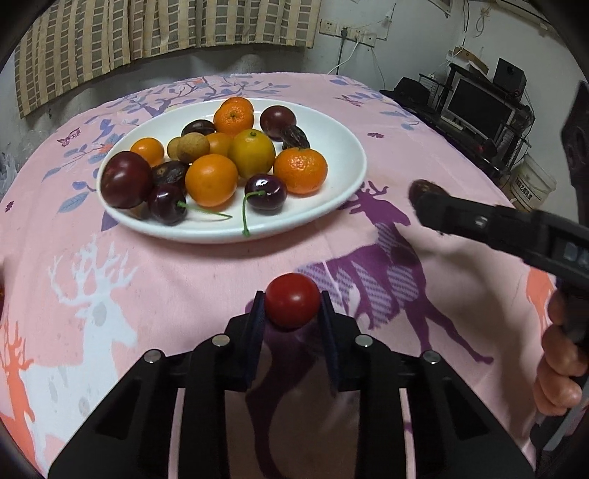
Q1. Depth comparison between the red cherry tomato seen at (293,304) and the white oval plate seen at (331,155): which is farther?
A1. the white oval plate

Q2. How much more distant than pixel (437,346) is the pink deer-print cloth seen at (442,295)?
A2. 2.6 cm

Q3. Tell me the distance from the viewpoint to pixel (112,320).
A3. 10.4 cm

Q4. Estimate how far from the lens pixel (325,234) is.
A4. 16.2 cm

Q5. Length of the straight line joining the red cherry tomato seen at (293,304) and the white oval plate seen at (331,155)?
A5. 17.3 cm

